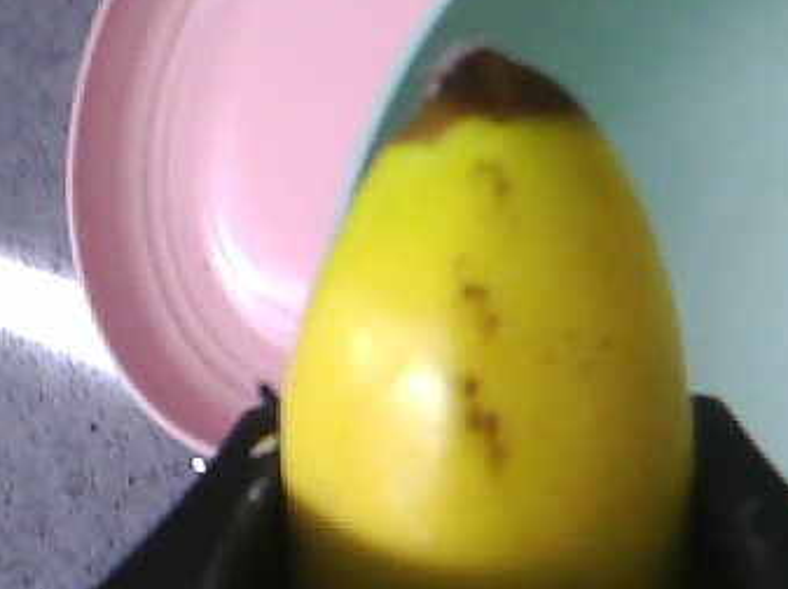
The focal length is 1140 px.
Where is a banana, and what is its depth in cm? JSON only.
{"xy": [489, 454], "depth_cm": 8.7}
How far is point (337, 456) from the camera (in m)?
0.09
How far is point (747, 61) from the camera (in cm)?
24.2
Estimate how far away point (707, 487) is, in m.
0.09
